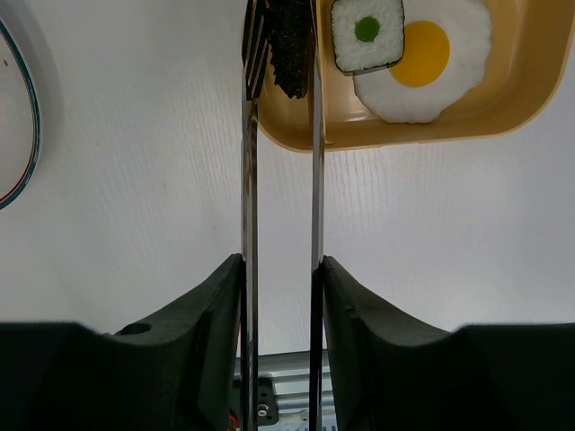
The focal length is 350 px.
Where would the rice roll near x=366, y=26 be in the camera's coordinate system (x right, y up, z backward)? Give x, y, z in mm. (45, 112, -203)
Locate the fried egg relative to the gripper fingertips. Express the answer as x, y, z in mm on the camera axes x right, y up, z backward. (104, 139, -73)
